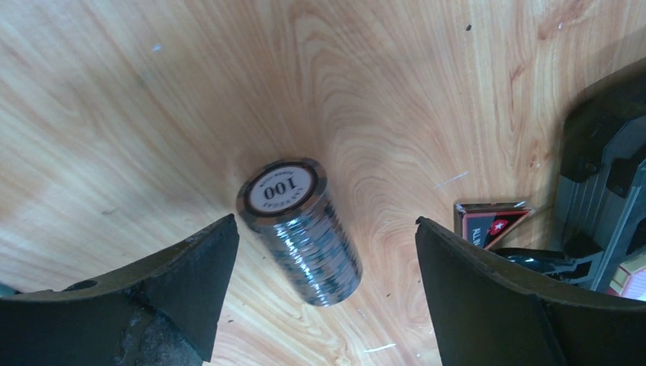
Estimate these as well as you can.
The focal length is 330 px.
1. Compare the depth of point (174, 235) and point (572, 200). Which is farther?
Point (572, 200)
2. Need depth of point (217, 26) from the camera.
Around 11.2 centimeters
3. I'd like to know which is nearer the camera: point (410, 294) or point (167, 264).
Point (167, 264)
4. distance from camera to point (469, 83)?
Around 15.9 centimeters
5. Less than 10 centimeters from the camera: is that where point (97, 245) is?
No
